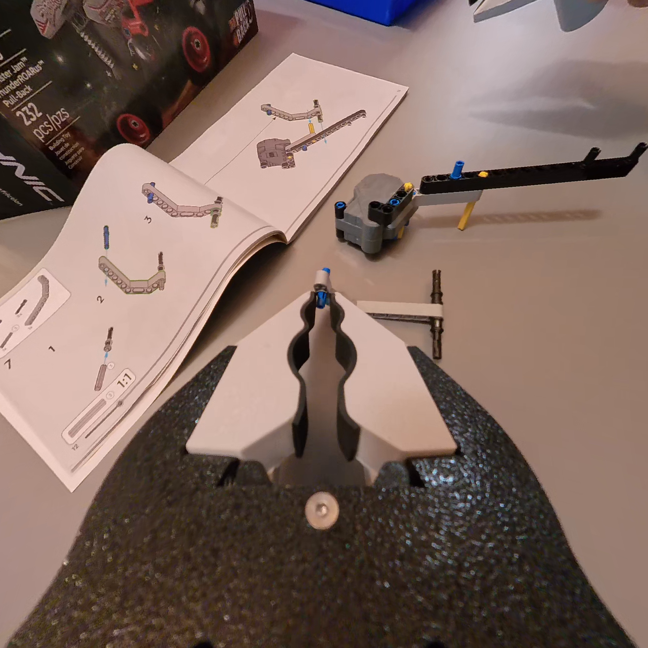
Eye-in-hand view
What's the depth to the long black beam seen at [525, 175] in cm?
15.8 cm
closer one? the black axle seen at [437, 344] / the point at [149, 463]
the point at [149, 463]
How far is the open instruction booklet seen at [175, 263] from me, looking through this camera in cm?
16.1 cm
